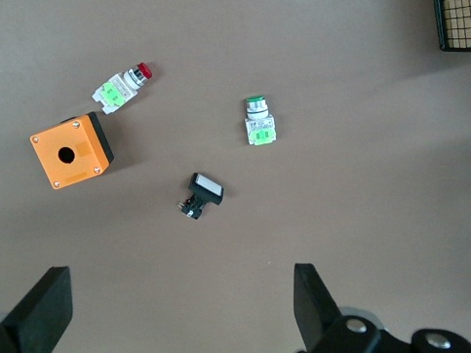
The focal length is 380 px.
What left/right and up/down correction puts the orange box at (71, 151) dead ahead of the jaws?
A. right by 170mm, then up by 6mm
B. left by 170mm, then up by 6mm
B
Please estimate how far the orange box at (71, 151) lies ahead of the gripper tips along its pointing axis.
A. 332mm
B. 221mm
A
